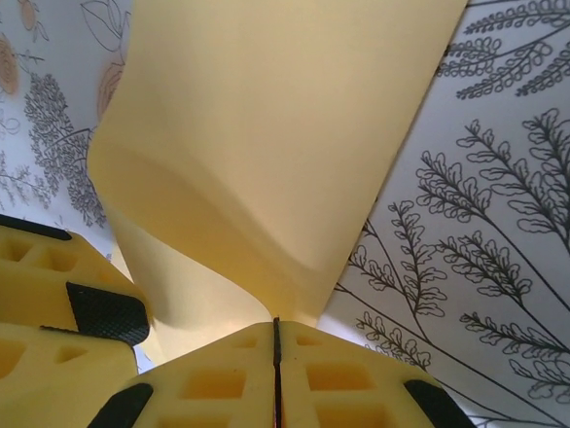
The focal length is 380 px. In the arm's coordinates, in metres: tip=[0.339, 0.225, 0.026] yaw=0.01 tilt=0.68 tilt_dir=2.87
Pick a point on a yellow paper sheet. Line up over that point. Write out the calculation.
Yellow paper sheet: pixel (276, 77)
Where the gripper would land: (304, 316)
Gap right in the image ~ -0.009 m
Gap up in the image ~ 0.062 m
Image right, in the arm's axes = (cos(yaw), sin(yaw)) = (cos(0.01), sin(0.01)) = (1.000, 0.010)
Image up, in the arm's axes = (-sin(yaw), cos(yaw)) = (-0.010, 1.000)
Move = gap right * image right + gap up * image up = -0.009 * (1.000, 0.010) + 0.062 * (-0.010, 1.000) = (-0.010, 0.062) m
New position = tip + move = (0.339, 0.225) + (-0.010, 0.062) = (0.329, 0.287) m
Distance to move = sqrt((-0.010)**2 + 0.062**2) = 0.063 m
Lined up to begin with (within 0.02 m)? 0.063 >= 0.02, so no
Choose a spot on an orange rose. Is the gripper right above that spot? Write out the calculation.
Orange rose: pixel (2, 57)
Where the gripper would land: (304, 316)
Gap right in the image ~ -0.179 m
Gap up in the image ~ 0.078 m
Image right, in the arm's axes = (cos(yaw), sin(yaw)) = (cos(0.01), sin(0.01)) = (1.000, 0.010)
Image up, in the arm's axes = (-sin(yaw), cos(yaw)) = (-0.010, 1.000)
Move = gap right * image right + gap up * image up = -0.179 * (1.000, 0.010) + 0.078 * (-0.010, 1.000) = (-0.180, 0.076) m
New position = tip + move = (0.339, 0.225) + (-0.180, 0.076) = (0.159, 0.301) m
Distance to move = sqrt((-0.180)**2 + 0.076**2) = 0.195 m
Lined up (within 0.02 m)? 0.195 >= 0.02, so no
